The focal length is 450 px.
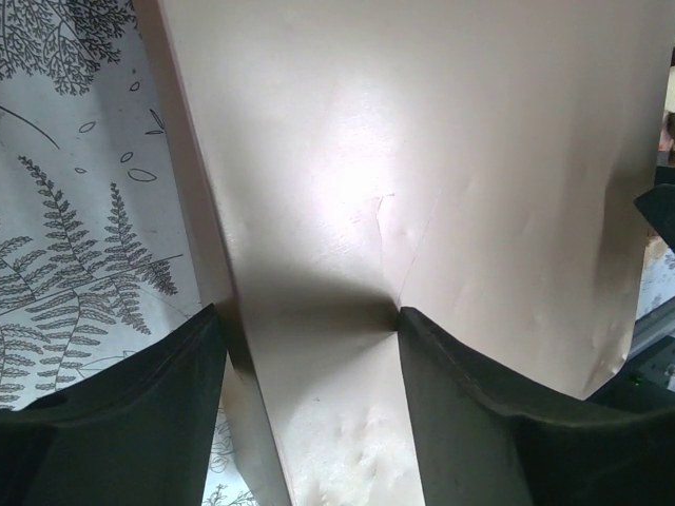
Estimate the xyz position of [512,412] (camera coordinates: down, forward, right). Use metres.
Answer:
(0.023, 0.066, 0.025)

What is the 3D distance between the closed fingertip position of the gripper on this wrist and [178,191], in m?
0.072

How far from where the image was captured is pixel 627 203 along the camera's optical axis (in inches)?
7.85

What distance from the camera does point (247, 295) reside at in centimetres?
12.2

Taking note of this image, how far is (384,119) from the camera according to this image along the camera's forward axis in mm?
130

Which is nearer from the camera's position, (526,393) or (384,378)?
(526,393)

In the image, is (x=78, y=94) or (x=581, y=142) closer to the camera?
(x=78, y=94)

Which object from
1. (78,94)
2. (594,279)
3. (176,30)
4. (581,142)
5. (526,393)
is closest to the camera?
(526,393)

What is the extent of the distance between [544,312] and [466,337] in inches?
1.67

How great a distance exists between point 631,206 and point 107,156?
214mm

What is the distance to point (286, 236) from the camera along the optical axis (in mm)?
124

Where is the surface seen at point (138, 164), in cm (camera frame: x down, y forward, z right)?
(-3.2, 16.1, -7.2)

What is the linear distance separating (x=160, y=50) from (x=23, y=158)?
0.069 m

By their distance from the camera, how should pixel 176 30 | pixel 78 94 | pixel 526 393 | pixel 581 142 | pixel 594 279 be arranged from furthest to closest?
pixel 594 279 > pixel 581 142 > pixel 78 94 > pixel 176 30 > pixel 526 393

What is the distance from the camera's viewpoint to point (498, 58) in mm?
145

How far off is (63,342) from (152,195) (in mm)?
63

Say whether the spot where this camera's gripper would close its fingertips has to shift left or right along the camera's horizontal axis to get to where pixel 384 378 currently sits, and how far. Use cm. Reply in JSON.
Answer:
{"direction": "right", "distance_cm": 2.3}

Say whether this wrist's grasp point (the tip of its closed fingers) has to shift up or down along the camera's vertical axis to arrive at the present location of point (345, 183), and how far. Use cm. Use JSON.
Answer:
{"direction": "up", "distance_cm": 4.0}

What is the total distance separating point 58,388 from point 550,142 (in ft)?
0.664

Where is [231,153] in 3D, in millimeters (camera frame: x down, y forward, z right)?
(-25, 113, -27)

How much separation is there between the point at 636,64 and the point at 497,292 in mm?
106

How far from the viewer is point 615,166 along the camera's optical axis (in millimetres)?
188

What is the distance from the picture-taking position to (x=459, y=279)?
158 millimetres

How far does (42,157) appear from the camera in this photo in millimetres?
144

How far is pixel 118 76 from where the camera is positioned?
0.492 ft

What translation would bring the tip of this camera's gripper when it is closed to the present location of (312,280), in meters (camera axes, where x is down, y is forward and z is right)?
(-0.012, -0.018, 0.000)

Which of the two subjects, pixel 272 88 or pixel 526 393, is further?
pixel 272 88
